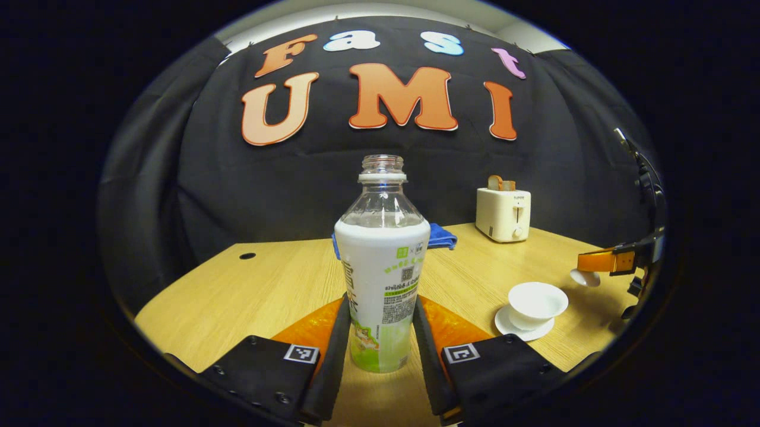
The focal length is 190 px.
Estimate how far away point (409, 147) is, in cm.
52.5
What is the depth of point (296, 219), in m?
0.539
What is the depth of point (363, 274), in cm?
9.5
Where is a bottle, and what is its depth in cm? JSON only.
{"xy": [381, 227], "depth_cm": 9.0}
